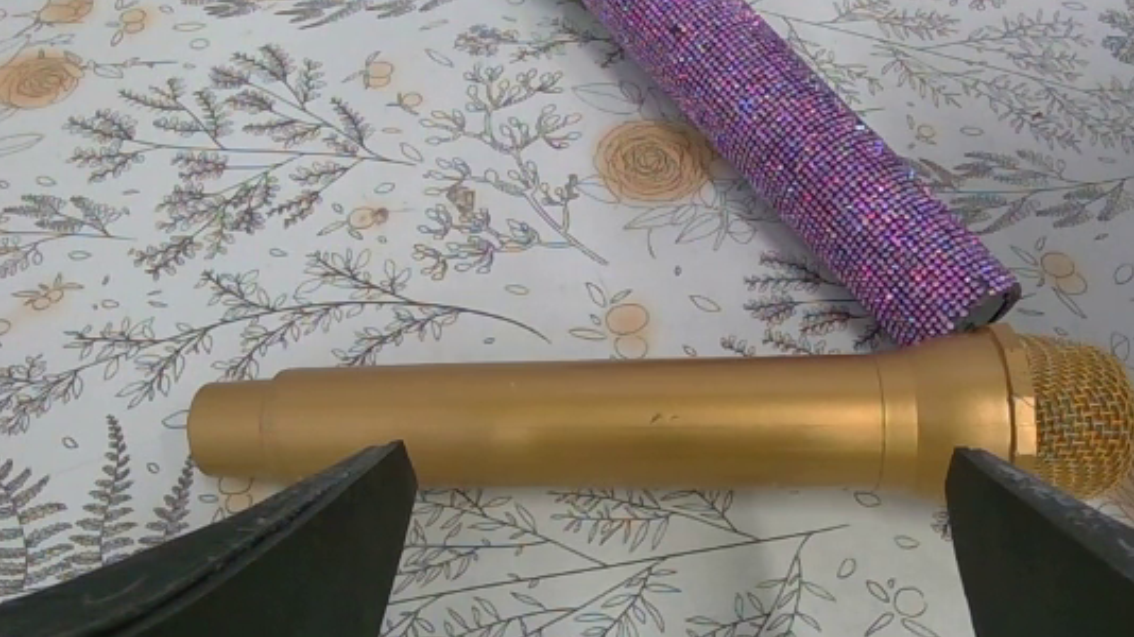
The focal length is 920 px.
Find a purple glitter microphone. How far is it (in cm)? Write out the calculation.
Location: (825, 170)
Edges: (710, 138), (797, 57)
Size in the image = √((797 - 710)² + (138 - 57)²) = 119 px
Real size ≈ 3.6 cm
Distance = focal length · real size / size in the image = 920 · 3.6 / 119 = 27.8 cm
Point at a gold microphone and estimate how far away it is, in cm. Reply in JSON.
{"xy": [774, 421], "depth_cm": 22.2}
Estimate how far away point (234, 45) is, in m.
0.334
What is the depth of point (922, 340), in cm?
23.4
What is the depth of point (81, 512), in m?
0.238
